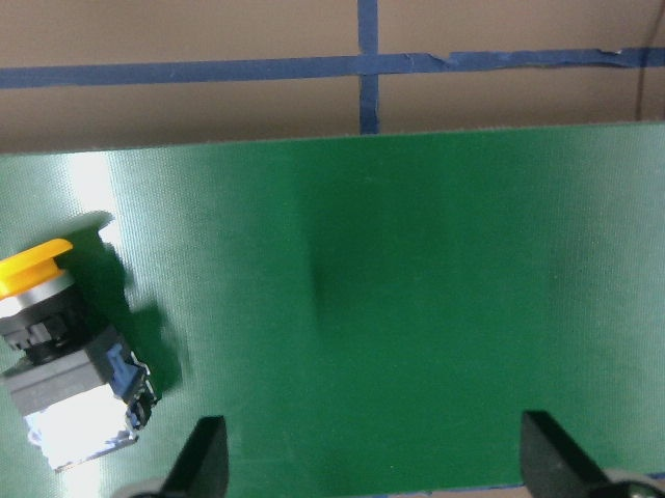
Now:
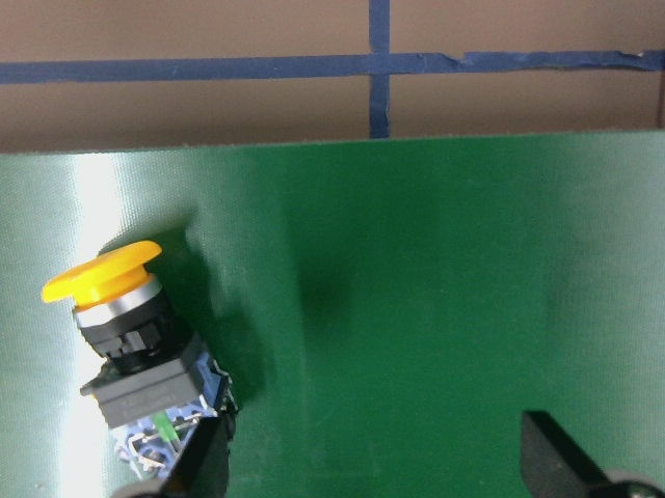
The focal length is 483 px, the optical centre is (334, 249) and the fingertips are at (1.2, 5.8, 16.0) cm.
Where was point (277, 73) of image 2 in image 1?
[271, 74]
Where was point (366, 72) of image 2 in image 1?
[356, 72]
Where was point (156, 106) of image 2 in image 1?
[154, 107]
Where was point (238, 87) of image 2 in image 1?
[233, 89]
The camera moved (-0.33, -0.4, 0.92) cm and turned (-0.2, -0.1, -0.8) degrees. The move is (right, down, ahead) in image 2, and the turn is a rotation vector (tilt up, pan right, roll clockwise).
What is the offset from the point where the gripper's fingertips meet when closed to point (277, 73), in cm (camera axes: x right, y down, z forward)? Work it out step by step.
Match in image 1: (271, 74)
Lens distortion: small
Without the rotation = (271, 74) rotated by (0.2, 0.1, 0.8) degrees = (274, 71)
Disparity in x = 274 - 277 = -3 px, too small to triangulate
Depth ≈ 23.8 cm
Right of the camera = (x - centre x) * depth / focal length = (277 - 334) * 23.8 / 483 = -2.8 cm
Down from the camera = (y - centre y) * depth / focal length = (73 - 249) * 23.8 / 483 = -8.7 cm
Offset = (right, down, depth) - fingertips = (-2.8, -8.7, 23.8) - (1.2, 5.8, 16.0) = (-4.0, -14.5, 7.8) cm
Between the fingers? no
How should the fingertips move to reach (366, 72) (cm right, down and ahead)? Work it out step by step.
Match in image 1: (356, 72)
Lens distortion: small
Without the rotation = (356, 72) rotated by (0.2, 0.1, 0.8) degrees = (359, 70)
Disparity in x = 359 - 366 = -7 px, too small to triangulate
Depth ≈ 23.9 cm
Right of the camera = (x - centre x) * depth / focal length = (366 - 334) * 23.9 / 483 = 1.6 cm
Down from the camera = (y - centre y) * depth / focal length = (72 - 249) * 23.9 / 483 = -8.8 cm
Offset = (right, down, depth) - fingertips = (1.6, -8.8, 23.9) - (1.2, 5.8, 16.0) = (0.4, -14.6, 7.9) cm
Between the fingers? no
